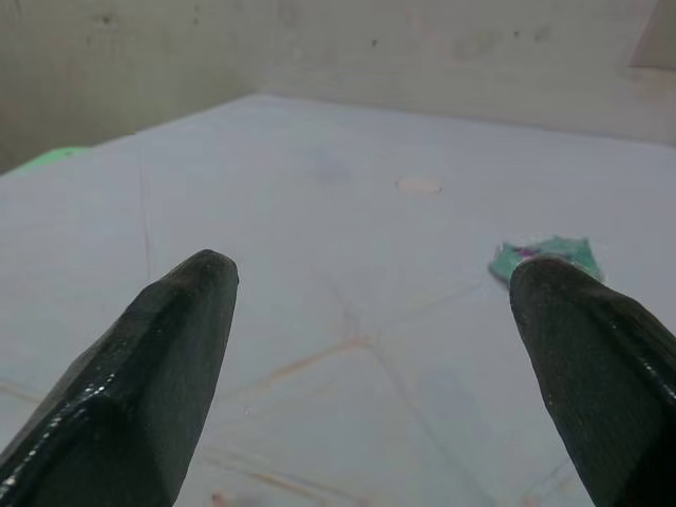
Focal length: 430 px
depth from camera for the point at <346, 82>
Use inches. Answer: 33.8 in
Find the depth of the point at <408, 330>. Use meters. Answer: 0.254 m
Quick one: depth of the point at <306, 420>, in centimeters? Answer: 19.4 cm
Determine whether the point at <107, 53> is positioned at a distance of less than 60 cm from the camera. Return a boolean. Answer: false
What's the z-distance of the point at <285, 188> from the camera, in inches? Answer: 17.0 in
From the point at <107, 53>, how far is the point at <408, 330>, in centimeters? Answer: 94.6 cm
